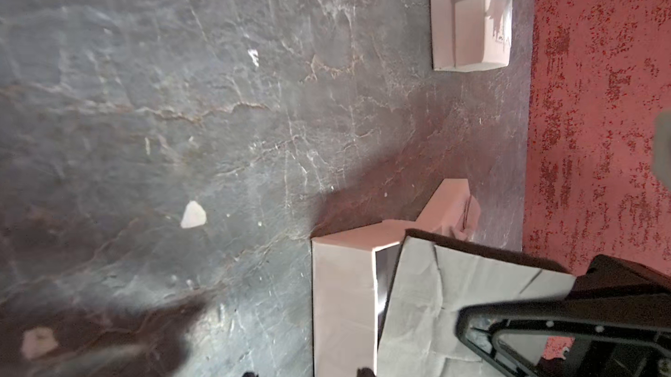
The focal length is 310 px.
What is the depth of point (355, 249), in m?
0.131
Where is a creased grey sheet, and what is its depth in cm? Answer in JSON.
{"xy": [443, 318], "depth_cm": 13.9}
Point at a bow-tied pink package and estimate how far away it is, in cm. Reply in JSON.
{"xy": [467, 31], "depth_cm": 21.0}
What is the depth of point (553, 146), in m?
0.538
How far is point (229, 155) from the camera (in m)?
0.111
